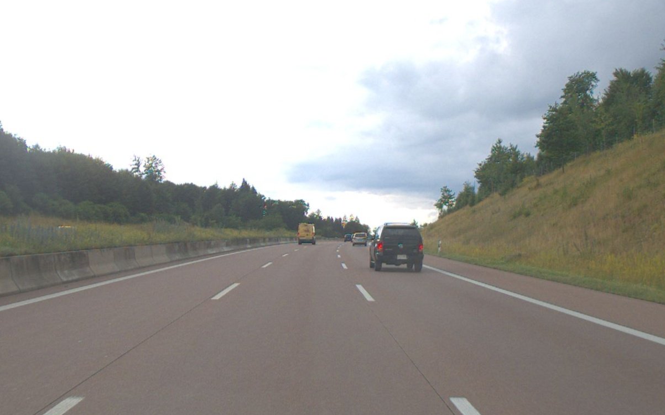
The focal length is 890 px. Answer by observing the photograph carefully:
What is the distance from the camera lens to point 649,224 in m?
41.0

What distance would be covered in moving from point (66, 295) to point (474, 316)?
9.15 metres

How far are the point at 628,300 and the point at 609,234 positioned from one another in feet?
77.6

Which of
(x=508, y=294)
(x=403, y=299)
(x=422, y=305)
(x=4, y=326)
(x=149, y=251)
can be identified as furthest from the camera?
(x=149, y=251)

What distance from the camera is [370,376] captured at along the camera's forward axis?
9306 millimetres

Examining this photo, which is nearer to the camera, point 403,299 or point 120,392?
point 120,392

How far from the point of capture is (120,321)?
14547 millimetres

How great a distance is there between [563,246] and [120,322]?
122ft

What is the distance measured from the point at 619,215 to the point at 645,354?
3812 centimetres

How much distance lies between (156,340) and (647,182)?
44.5 metres

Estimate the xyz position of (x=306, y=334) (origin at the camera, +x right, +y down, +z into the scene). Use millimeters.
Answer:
(-380, 1774, 13067)

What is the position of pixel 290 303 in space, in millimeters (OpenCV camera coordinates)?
(-887, 1900, 18536)

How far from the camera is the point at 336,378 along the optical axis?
30.2 feet

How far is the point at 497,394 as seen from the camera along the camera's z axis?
842 centimetres

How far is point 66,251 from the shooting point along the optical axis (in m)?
25.4

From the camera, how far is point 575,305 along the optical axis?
19.2 metres

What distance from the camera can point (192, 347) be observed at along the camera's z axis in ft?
37.2

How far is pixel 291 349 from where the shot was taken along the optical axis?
1134 centimetres

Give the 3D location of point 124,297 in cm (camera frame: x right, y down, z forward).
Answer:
(-459, 189, 1959)

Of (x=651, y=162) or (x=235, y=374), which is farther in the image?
(x=651, y=162)

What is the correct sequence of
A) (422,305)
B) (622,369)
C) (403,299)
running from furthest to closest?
(403,299), (422,305), (622,369)

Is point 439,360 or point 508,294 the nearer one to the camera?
point 439,360

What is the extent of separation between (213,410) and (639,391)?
13.7ft
